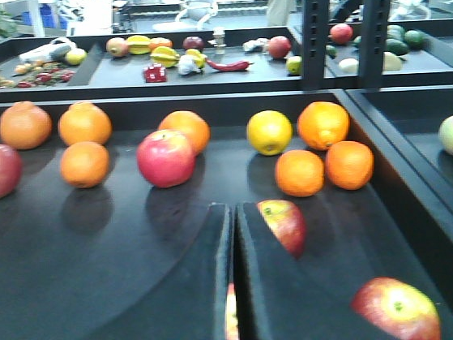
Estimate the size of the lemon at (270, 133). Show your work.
Physical size ≈ 8.5 cm
Edge pixels: (246, 133), (292, 133)
Apparent size = 292 − 246 = 46 px
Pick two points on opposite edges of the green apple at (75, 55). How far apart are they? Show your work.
Physical size ≈ 7.5 cm
Edge pixels: (68, 63), (82, 49)
Apparent size = √((82 − 68)² + (63 − 49)²) = 20 px
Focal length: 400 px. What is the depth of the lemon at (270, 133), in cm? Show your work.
Distance = focal length × physical size / apparent size = 400 × 8.5 / 46 = 73.9 cm
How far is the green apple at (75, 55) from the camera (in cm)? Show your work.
Distance = focal length × physical size / apparent size = 400 × 7.5 / 20 = 150.0 cm
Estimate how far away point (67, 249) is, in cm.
53.9
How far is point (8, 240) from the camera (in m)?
0.563
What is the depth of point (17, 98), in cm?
98.5
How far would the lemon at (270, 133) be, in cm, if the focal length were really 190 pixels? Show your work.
Distance = focal length × physical size / apparent size = 190 × 8.5 / 46 = 35.1 cm
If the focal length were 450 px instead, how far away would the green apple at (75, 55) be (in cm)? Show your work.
Distance = focal length × physical size / apparent size = 450 × 7.5 / 20 = 168.8 cm
